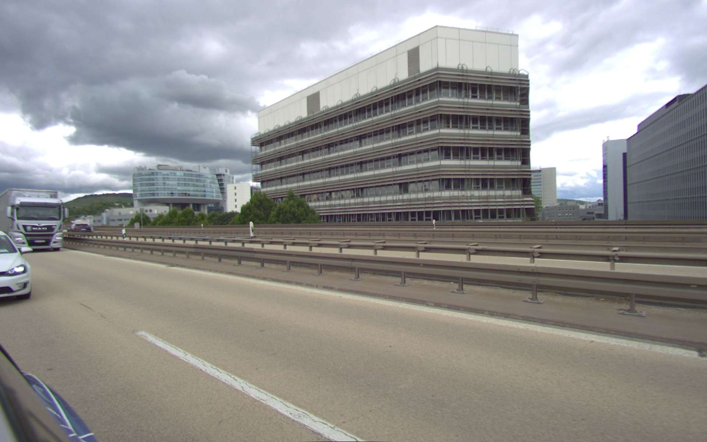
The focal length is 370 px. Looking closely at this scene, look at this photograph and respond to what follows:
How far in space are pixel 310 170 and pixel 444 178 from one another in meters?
29.9

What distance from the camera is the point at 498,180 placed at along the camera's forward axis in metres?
53.6

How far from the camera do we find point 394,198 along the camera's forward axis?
2231 inches

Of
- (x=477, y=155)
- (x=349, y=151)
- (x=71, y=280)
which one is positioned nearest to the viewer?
(x=71, y=280)

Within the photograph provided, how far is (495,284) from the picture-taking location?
7283 mm

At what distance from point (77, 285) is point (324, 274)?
6468 millimetres

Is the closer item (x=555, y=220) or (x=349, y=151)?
(x=555, y=220)

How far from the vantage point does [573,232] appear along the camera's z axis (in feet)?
59.3

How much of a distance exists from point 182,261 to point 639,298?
1428cm

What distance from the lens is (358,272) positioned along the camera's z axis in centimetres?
957

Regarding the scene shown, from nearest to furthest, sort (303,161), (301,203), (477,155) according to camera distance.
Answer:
(301,203) → (477,155) → (303,161)

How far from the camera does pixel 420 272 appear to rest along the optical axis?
285 inches

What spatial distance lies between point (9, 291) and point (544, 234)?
68.3 feet

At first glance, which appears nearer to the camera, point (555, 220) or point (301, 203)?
point (555, 220)

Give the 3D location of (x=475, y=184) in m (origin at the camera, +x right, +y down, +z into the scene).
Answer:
(18.03, -4.82, 52.06)

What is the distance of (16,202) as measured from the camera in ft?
76.6

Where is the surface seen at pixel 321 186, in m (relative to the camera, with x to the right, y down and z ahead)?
(-4.97, -6.01, 68.26)

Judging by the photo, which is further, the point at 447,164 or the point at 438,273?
the point at 447,164

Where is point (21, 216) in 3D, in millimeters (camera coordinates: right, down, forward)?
(-21450, -215, 24129)

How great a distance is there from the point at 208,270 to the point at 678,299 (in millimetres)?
11503

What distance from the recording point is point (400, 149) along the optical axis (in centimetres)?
5384

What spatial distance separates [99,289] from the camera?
29.5 ft

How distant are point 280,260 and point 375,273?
274cm
